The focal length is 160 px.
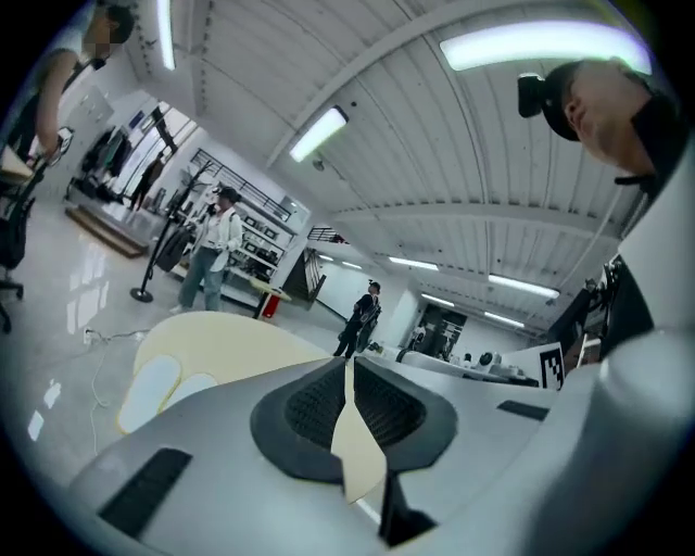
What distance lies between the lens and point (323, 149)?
2.220m

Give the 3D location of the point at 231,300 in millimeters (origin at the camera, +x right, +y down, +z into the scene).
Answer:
(-2451, 439, 2996)

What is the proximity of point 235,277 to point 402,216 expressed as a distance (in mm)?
3828

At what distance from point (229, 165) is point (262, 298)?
8.565 m

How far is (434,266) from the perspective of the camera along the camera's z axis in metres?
3.223

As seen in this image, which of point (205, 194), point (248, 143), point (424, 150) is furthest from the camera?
point (248, 143)

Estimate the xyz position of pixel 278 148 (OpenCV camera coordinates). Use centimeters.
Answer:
(-121.5, -225.9, 225.3)

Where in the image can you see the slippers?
(156,384)

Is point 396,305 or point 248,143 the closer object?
point 248,143

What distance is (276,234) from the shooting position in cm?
325.6

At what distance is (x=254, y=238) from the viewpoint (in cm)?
307.2

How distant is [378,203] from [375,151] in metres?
1.159

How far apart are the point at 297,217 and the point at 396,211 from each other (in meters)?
8.142

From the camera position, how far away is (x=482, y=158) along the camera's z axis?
3.895ft

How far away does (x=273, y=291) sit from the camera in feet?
7.670

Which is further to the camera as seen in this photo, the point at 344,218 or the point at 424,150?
the point at 344,218

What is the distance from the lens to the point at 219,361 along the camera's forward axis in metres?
0.451

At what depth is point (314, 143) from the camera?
1.689 meters
